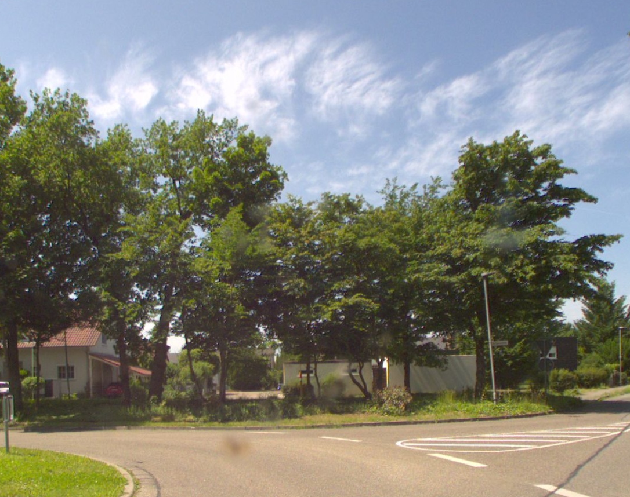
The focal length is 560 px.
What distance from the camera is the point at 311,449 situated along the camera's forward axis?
10908mm

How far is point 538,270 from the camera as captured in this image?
22.3 meters

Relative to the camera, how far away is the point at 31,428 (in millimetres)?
17506

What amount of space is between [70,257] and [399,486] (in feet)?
69.0

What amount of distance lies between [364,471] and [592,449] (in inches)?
206

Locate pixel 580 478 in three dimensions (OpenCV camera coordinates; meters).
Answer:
(3.72, 3.23, 8.15)

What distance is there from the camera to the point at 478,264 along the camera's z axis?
23.4 meters

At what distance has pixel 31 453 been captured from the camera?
9691 millimetres

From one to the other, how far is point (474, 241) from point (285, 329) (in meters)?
8.27

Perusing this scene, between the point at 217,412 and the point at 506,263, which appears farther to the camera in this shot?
the point at 506,263

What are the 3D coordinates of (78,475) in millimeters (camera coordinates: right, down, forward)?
(-3358, 3118, 7152)

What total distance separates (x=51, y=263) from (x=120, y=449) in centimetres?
1990

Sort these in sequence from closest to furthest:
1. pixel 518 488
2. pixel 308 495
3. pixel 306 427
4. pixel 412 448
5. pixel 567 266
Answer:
pixel 308 495 → pixel 518 488 → pixel 412 448 → pixel 306 427 → pixel 567 266

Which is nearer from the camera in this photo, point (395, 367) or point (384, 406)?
point (384, 406)

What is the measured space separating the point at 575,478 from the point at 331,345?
60.1ft

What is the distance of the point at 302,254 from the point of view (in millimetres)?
21445

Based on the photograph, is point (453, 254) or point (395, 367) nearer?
point (453, 254)

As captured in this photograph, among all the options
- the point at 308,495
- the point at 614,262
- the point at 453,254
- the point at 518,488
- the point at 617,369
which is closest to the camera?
the point at 308,495

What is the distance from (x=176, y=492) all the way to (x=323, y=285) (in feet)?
55.2

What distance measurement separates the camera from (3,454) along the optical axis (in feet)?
30.8

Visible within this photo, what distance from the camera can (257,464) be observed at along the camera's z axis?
8.89 meters

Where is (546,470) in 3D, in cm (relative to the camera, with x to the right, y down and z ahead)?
(349, 335, 873)

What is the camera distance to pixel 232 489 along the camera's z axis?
6901 mm
